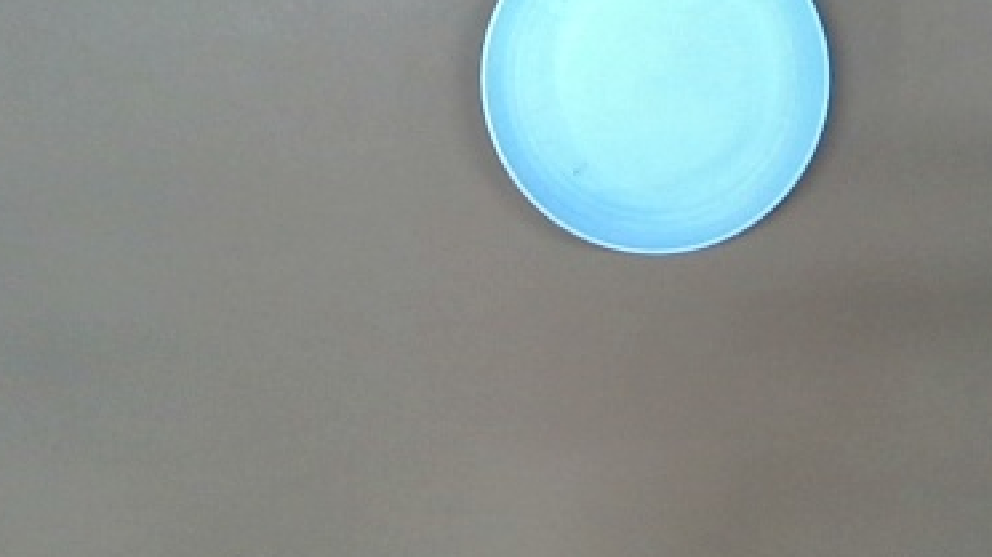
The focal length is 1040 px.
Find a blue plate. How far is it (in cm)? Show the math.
Pixel: (657, 81)
Edges: (481, 78), (830, 78)
Size in pixels = 830 - 481 = 349 px
True size: about 19.9 cm
Depth = focal length * true size / size in pixels = 1040 * 19.9 / 349 = 59.3 cm
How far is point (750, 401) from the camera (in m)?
0.653
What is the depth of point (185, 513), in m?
0.680
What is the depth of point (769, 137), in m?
0.604
